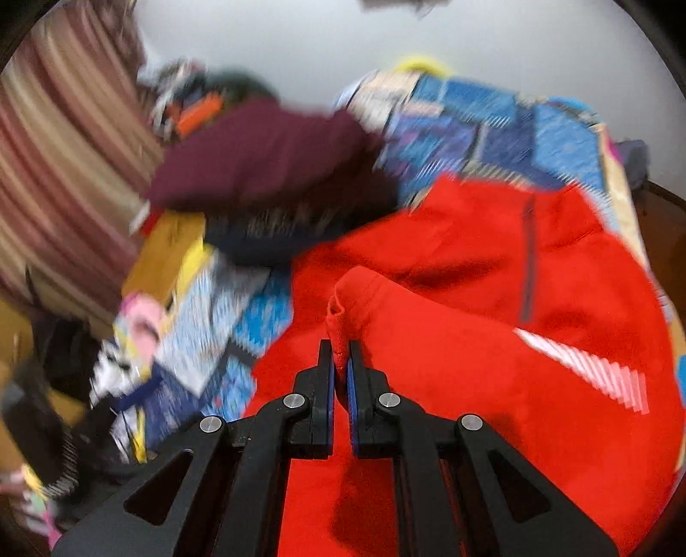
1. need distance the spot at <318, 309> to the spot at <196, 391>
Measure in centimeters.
~26.7 centimeters
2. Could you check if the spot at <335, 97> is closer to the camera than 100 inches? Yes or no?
Yes
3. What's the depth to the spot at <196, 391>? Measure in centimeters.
~35.6 centimeters
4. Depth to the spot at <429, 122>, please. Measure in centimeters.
~41.1 centimeters
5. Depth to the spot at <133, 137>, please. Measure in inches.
~39.6 inches
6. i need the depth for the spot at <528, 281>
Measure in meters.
~0.183 meters
